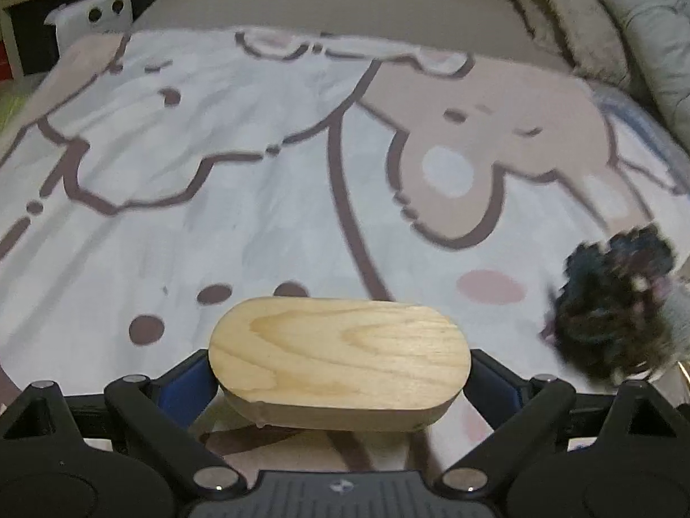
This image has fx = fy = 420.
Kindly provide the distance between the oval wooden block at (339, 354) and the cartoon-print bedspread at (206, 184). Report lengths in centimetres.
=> 19.9 cm.
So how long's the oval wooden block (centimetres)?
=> 8.3 cm.
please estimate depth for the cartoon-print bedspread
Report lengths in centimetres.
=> 28.6 cm.
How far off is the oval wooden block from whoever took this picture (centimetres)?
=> 13.1 cm.
